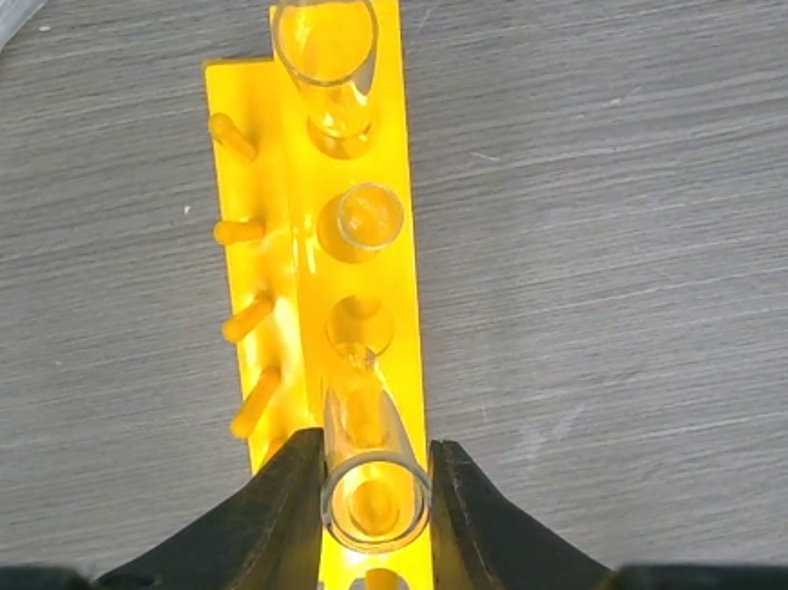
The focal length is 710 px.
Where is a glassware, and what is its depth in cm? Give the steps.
Position in the image: (323, 19)
Endpoints: (285, 65), (374, 65)
Size in pixels = 374 - 285 = 89 px
Real size: about 2.5 cm
Distance = focal length * real size / size in pixels = 710 * 2.5 / 89 = 19.9 cm
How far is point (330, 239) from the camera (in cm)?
21.9
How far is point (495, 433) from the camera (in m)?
0.333
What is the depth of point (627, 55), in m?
0.298
